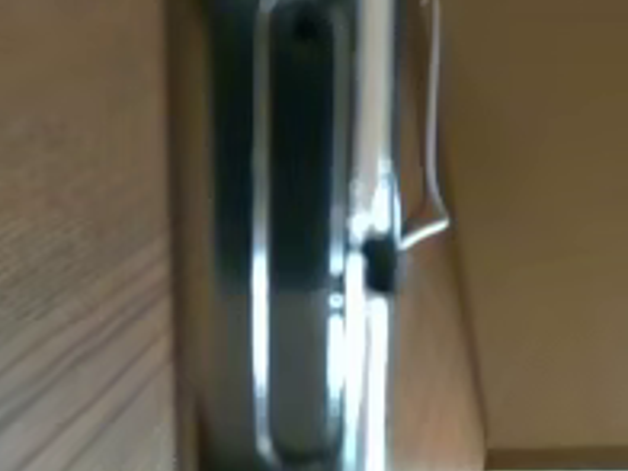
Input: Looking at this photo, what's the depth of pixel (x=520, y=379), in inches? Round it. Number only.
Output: 36
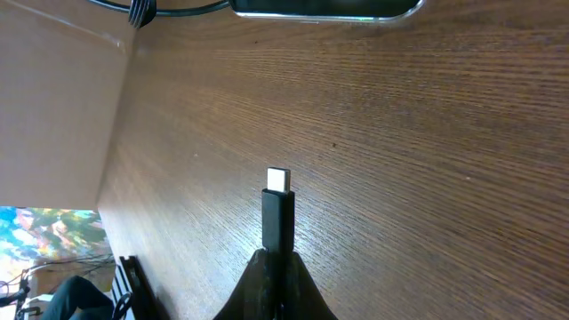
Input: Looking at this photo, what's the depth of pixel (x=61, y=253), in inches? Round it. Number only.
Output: 69
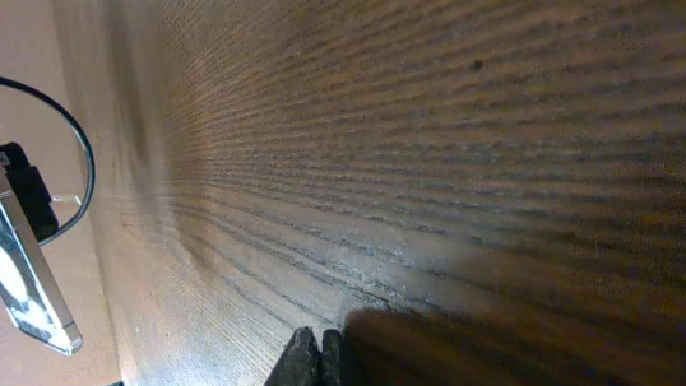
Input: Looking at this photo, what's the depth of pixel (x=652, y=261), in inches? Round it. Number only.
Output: 2
